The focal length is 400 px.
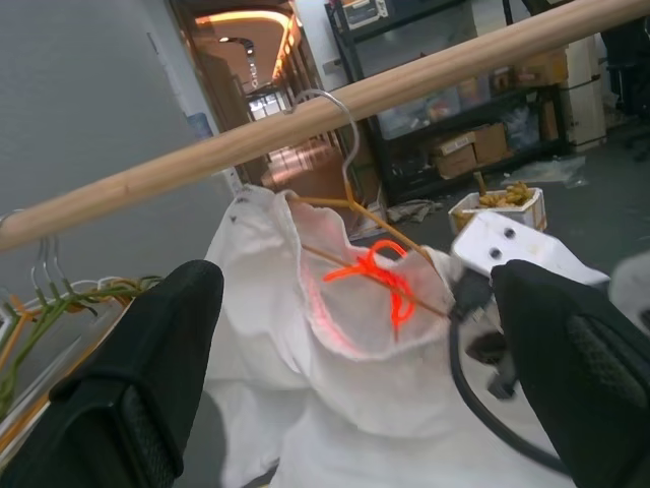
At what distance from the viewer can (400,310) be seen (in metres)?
0.332

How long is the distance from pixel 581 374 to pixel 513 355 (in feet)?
0.099

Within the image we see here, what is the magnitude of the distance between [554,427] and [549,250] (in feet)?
0.602

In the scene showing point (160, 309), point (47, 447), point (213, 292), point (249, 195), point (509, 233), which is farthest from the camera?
point (249, 195)

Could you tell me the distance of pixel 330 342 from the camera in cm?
32.1

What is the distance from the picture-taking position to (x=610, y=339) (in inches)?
2.54

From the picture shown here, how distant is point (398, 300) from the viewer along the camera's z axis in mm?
327

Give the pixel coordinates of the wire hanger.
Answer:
[352, 203]

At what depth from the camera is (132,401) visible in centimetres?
6.0

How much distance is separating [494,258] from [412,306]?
9.9 centimetres

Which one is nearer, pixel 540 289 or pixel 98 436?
pixel 98 436

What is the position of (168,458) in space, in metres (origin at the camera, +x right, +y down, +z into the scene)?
(-0.027, 0.037, 0.069)

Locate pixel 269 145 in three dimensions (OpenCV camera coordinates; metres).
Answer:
(-0.041, -0.075, 0.301)

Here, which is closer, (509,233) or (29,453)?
(29,453)

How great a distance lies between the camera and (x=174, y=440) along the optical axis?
69 mm

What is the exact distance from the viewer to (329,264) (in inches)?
13.67

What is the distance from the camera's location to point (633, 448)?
62mm
